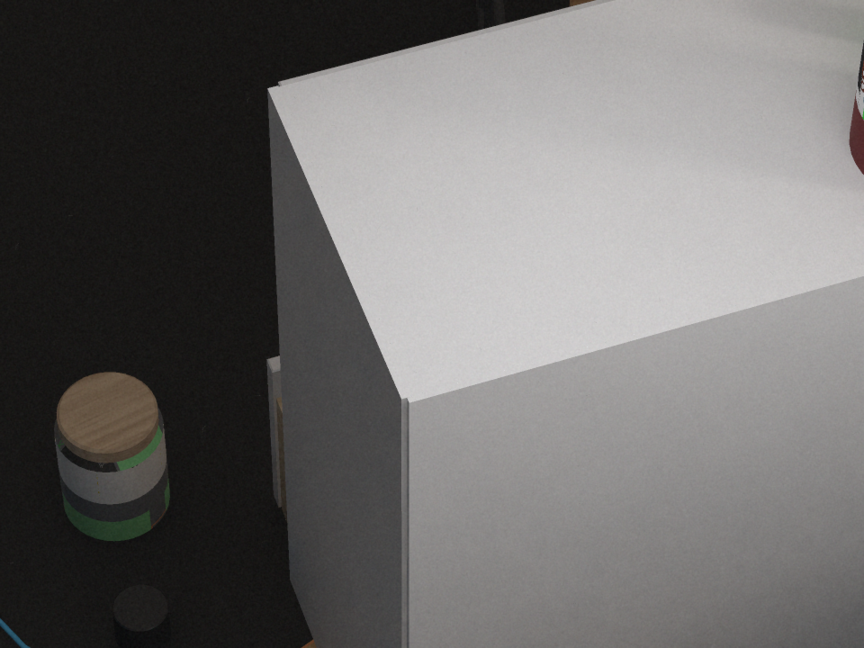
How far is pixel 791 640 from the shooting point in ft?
7.52

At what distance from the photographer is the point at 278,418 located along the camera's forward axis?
2.43 m

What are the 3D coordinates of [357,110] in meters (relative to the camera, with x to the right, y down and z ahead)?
(-0.043, -0.124, 2.072)

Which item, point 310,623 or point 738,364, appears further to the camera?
point 310,623

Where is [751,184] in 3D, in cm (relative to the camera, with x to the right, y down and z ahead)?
(18.3, -8.0, 203.9)

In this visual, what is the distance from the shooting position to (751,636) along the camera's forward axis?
227.0 centimetres

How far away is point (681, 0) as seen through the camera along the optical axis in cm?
212.7

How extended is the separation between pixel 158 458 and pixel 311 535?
0.534ft

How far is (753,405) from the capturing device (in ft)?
6.77

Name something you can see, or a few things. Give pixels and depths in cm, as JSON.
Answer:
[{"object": "jar", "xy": [112, 456], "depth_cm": 242.7}]

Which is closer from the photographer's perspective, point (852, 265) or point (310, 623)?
point (852, 265)

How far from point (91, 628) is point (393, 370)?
58.2 cm

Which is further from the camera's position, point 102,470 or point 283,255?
point 102,470

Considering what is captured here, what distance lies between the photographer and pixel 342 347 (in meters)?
2.07

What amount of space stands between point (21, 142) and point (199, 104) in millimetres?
141

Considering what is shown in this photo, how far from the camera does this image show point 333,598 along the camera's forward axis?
2.33 meters

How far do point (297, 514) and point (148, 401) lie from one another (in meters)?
0.14

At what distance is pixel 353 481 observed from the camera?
7.056 feet
